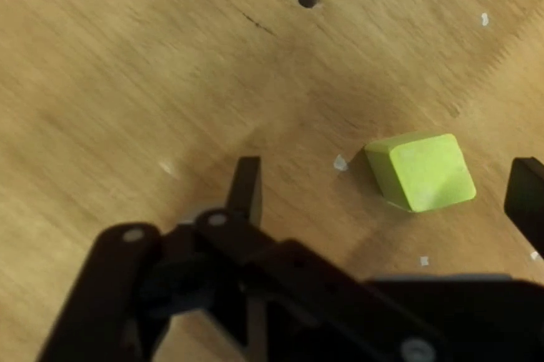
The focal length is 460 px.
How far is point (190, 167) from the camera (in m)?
0.207
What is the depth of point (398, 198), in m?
0.194
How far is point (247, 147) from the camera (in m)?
0.211
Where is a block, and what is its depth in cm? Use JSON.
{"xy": [432, 174], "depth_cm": 18.3}
